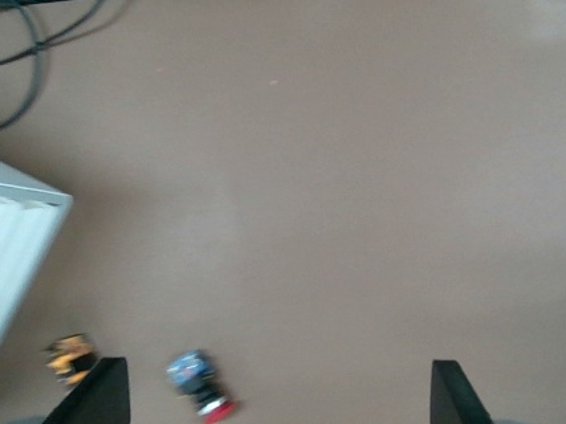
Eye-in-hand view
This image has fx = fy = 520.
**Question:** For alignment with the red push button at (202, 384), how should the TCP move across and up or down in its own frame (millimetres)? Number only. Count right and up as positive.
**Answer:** [-109, -177]

